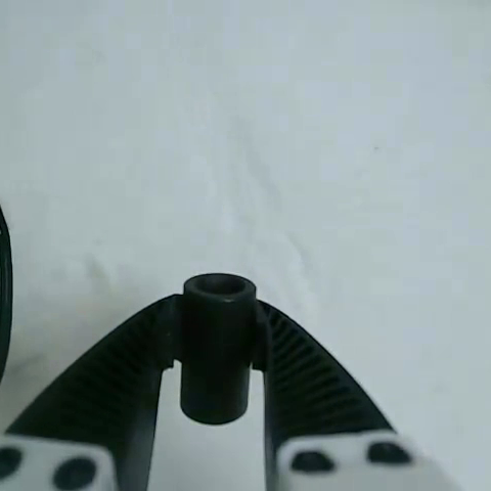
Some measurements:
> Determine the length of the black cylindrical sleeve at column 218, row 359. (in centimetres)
It's about 4.1 centimetres long.
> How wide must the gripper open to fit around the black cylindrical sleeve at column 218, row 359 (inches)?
I'd say 0.7 inches.
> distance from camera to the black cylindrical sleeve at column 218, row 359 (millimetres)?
I'd say 122 millimetres.
